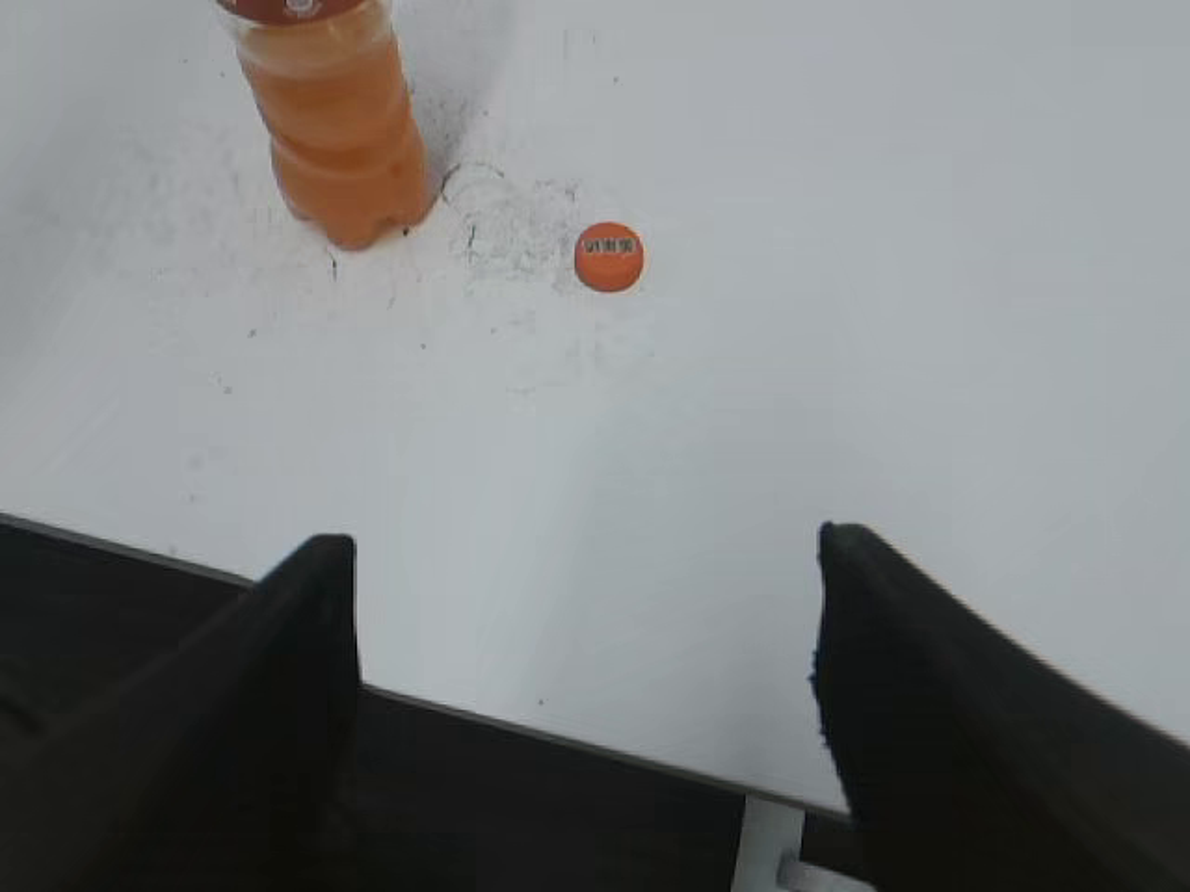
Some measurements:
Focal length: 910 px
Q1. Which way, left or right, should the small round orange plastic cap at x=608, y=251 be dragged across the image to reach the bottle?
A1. left

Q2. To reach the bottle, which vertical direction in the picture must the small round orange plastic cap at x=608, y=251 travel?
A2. up

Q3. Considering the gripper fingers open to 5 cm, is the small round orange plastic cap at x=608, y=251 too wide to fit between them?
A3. nope

